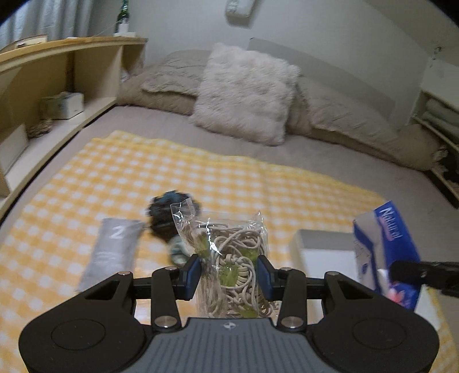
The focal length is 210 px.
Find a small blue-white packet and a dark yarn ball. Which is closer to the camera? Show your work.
Small blue-white packet: at (383, 238), depth ≈ 16.3 cm
Dark yarn ball: at (163, 228), depth ≈ 33.5 cm
Compare the depths: 16.3 < 33.5
Answer: small blue-white packet
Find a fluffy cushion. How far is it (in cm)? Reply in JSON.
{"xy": [246, 88], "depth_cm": 67.6}
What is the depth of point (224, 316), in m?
0.128
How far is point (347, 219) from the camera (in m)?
0.520
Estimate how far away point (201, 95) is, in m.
0.718
